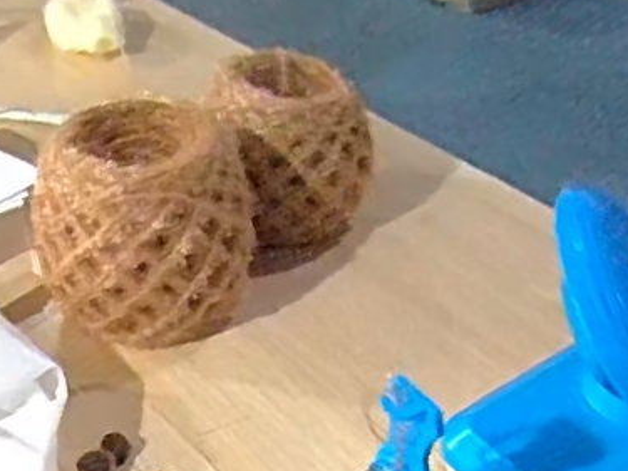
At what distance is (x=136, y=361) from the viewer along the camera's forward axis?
673 millimetres

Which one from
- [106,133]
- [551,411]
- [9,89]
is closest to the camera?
[551,411]

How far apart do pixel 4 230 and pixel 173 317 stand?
0.607 feet

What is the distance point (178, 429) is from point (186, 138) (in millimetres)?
198

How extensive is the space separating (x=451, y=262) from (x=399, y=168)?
0.12 meters

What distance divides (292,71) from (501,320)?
0.25 m

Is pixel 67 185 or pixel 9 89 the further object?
pixel 9 89

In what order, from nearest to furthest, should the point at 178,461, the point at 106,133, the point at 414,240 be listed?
1. the point at 178,461
2. the point at 106,133
3. the point at 414,240

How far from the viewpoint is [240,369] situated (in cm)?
66.2

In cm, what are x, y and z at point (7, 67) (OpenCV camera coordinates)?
(-34.8, -19.0, 107.1)

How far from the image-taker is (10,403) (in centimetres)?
58.0

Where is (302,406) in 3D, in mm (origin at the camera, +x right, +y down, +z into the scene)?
(-8, 112, 626)

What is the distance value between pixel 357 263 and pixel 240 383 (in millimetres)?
169

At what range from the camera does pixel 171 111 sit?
69.1 cm

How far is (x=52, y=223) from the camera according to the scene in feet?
2.05

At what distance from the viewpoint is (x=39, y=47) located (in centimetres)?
110.1

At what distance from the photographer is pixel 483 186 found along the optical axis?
0.85 m

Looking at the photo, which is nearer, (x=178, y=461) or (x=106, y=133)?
(x=178, y=461)

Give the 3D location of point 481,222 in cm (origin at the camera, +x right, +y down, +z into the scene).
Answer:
(13.8, -1.1, 80.6)

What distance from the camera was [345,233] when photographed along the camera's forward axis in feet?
2.59

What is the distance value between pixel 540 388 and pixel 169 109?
1.082 ft

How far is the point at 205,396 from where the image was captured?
2.083 ft

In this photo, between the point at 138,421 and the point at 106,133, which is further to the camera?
the point at 106,133
